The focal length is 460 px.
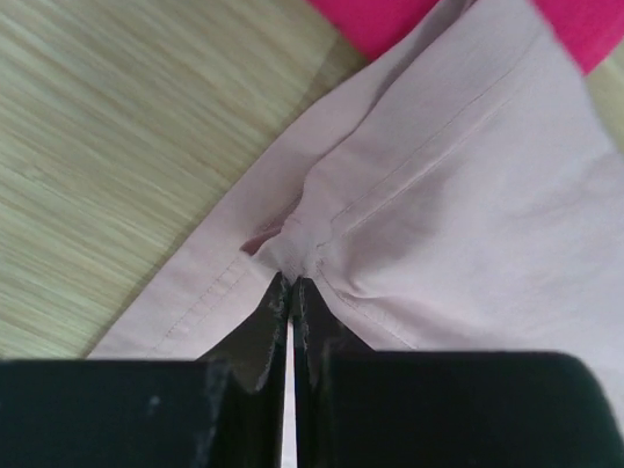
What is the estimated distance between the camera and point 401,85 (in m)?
0.14

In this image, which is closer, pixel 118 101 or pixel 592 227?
pixel 118 101

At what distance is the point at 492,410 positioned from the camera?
0.03m

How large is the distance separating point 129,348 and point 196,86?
4.30 inches

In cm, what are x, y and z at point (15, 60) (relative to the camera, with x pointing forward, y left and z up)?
(13.3, 8.9, 5.2)

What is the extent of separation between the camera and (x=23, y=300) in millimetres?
170

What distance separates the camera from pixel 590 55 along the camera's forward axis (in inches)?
5.56

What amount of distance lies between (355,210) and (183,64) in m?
0.07

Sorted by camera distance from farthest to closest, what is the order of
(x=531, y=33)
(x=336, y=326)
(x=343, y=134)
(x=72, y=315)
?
1. (x=72, y=315)
2. (x=343, y=134)
3. (x=531, y=33)
4. (x=336, y=326)

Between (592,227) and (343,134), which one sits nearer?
(343,134)

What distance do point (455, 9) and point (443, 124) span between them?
0.115ft

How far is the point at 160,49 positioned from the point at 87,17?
22 millimetres

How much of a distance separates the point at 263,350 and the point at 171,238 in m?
0.09

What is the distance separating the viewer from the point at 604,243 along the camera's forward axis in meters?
0.19

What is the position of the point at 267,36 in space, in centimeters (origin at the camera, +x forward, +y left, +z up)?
(13.9, 1.4, 6.1)

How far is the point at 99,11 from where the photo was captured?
130mm

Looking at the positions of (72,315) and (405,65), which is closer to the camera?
(405,65)

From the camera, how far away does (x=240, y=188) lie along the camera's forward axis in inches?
6.31

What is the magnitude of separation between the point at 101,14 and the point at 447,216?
0.13 meters

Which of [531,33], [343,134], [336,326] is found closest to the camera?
[336,326]

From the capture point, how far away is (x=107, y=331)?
18.1 cm

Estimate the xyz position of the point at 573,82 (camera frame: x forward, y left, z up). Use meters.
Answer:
(0.145, -0.083, 0.048)

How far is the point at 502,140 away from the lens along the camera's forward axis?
153 millimetres
